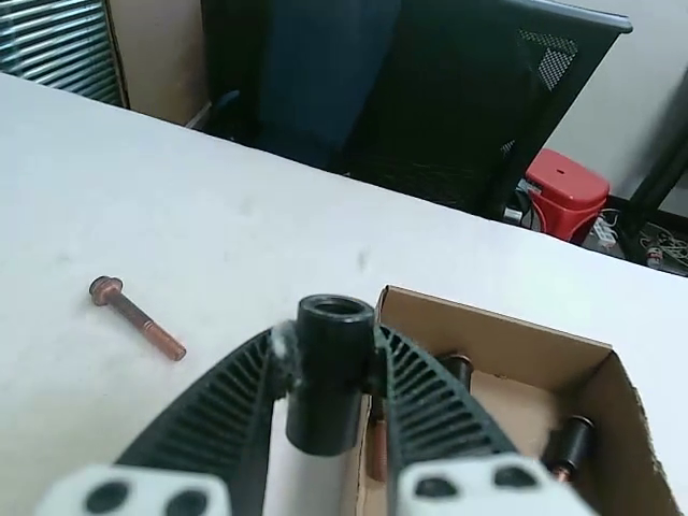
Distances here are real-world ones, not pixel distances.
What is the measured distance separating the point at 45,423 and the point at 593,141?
2988mm

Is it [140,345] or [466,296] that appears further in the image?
[466,296]

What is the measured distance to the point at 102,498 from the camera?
7.1cm

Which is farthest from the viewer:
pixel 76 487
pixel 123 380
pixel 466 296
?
pixel 466 296

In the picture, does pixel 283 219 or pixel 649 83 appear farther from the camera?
pixel 649 83

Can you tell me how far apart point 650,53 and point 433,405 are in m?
2.95

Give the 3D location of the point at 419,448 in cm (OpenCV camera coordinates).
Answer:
(1.2, 3.4, 8.6)

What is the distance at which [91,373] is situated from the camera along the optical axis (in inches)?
11.16

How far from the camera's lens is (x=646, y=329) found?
478 mm

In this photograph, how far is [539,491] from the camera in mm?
73

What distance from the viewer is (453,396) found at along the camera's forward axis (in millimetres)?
100

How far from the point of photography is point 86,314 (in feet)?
1.03

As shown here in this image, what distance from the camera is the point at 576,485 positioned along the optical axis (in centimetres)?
30.5

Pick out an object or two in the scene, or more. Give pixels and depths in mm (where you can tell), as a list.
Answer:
- red bin (564, 189): 1760 mm
- upright black sleeve (325, 370): 123 mm
- dark mesh chair (473, 97)

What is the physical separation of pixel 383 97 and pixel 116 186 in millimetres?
365

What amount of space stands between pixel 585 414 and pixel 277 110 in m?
0.46

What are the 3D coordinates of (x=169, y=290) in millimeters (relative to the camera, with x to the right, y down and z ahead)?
(-132, 23, 348)

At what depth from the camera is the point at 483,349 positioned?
32.9 centimetres
